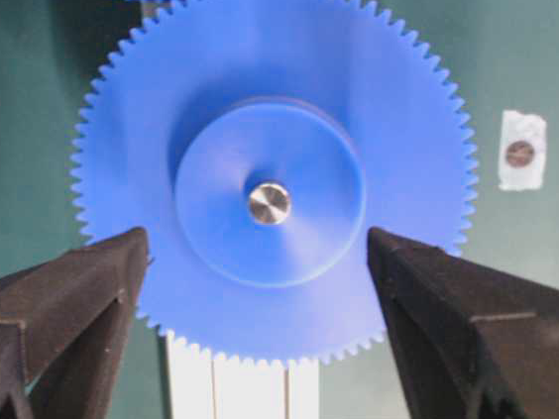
How far away from the viewer does the spot at pixel (289, 244) sit?
A. 7.3in B. 3.9in C. 13.6in D. 2.1in

A

I want to know how far the shaft located at (269, 202) is from the camera.
A. 11.4in B. 4.2in C. 6.9in D. 18.7in

C

Which is the more distant of the spot at pixel (129, 156) and the spot at pixel (67, 47)?
A. the spot at pixel (67, 47) B. the spot at pixel (129, 156)

A

Camera distance of the spot at pixel (508, 108)?
A. 9.6in B. 18.0in

A

